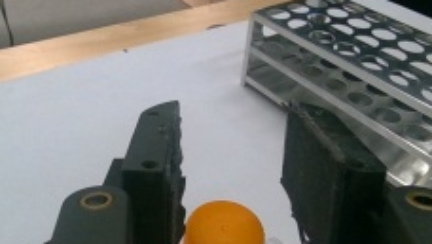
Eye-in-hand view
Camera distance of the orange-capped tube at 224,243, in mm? 103 mm from the camera.
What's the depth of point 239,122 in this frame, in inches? The depth is 13.7 in.
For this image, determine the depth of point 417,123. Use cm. Its depth is about 27.4 cm.
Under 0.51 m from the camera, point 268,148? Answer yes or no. yes
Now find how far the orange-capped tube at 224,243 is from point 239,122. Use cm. About 24.6 cm.
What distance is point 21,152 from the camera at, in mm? It's roughly 292 mm from the lens.
